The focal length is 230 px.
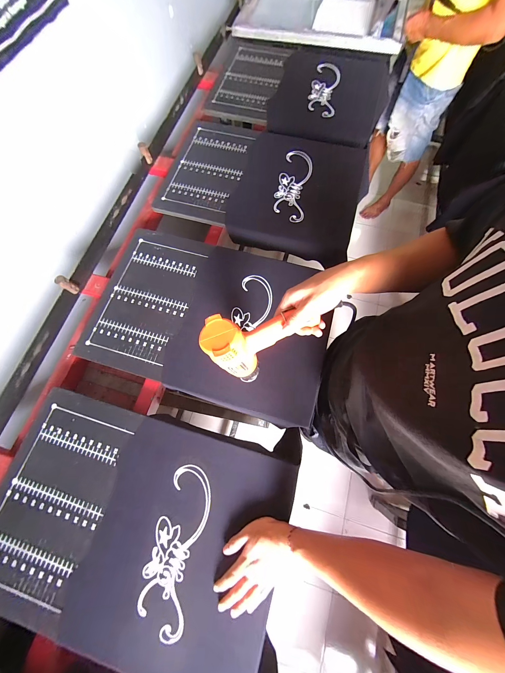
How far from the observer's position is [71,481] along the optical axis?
50.2cm

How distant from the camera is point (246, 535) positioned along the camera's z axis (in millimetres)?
442

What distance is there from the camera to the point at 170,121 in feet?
2.839

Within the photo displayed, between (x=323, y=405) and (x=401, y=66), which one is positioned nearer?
(x=323, y=405)

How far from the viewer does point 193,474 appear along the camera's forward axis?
49.7 centimetres

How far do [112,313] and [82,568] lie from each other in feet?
1.746

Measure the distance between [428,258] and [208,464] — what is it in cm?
55.5

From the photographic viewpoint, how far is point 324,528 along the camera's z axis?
118.3 cm

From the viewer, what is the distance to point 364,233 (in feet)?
6.114

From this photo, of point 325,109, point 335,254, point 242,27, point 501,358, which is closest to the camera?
point 501,358

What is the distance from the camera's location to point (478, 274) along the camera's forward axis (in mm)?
221

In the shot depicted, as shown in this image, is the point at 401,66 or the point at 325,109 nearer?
the point at 325,109

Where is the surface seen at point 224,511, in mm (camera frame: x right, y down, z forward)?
(-57, 353, 473)

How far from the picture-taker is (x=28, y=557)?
18.25 inches

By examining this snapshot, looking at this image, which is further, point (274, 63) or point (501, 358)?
point (274, 63)

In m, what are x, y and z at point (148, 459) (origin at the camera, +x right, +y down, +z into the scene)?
(-0.226, 0.267, 0.508)

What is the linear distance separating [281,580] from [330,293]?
173.7 centimetres

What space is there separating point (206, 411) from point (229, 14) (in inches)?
66.53

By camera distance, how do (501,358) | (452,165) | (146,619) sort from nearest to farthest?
(501,358) < (146,619) < (452,165)

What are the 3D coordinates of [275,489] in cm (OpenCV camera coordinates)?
(4.6, 30.9, 47.4)

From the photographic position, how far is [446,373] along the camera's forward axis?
0.242m

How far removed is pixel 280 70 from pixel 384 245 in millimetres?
1432

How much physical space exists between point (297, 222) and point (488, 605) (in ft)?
2.486
